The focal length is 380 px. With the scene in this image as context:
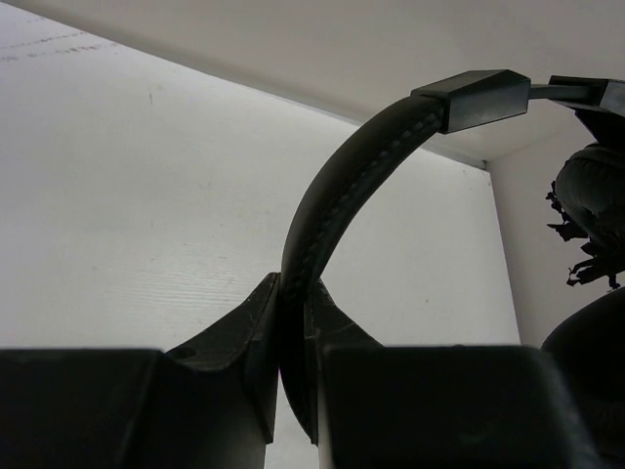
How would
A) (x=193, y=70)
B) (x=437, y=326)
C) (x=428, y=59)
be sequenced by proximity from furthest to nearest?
(x=437, y=326)
(x=428, y=59)
(x=193, y=70)

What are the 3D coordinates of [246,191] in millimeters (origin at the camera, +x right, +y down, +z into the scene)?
(-98, -70, 546)

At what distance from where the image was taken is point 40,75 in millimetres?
427

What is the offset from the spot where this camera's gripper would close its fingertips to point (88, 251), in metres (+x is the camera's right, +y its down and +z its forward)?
(-0.242, -0.004, 0.265)

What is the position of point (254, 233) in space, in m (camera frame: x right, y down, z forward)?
(-0.085, -0.010, 0.538)

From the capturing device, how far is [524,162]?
93.0 centimetres

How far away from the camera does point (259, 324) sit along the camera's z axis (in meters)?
0.091

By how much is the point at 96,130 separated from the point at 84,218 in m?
0.109

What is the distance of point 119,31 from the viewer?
48.3 centimetres

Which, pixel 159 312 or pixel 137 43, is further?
pixel 137 43

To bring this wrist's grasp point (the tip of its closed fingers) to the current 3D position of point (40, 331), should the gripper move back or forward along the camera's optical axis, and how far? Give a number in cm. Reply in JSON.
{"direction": "forward", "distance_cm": 22.5}

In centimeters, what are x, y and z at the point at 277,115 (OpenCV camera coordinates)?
(-6.0, -19.9, 61.2)

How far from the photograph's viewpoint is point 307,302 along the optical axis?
10.9 centimetres

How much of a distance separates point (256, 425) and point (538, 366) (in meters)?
0.054

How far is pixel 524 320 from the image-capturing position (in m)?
0.896

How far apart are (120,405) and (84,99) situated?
52.2cm

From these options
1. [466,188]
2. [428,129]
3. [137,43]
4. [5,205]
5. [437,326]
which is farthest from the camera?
[466,188]

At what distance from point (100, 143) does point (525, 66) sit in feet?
2.120

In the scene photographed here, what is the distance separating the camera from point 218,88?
558 millimetres

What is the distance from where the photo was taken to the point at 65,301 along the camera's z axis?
1.288ft

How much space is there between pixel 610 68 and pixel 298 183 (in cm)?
56.9

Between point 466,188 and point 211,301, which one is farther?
point 466,188

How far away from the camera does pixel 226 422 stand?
0.056 meters

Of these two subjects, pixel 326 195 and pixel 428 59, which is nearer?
pixel 326 195

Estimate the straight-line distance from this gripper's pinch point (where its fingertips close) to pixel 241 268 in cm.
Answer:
37.7

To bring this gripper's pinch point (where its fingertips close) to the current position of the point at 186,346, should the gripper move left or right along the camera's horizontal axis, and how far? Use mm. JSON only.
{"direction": "left", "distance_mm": 21}

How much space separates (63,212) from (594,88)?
1.518ft
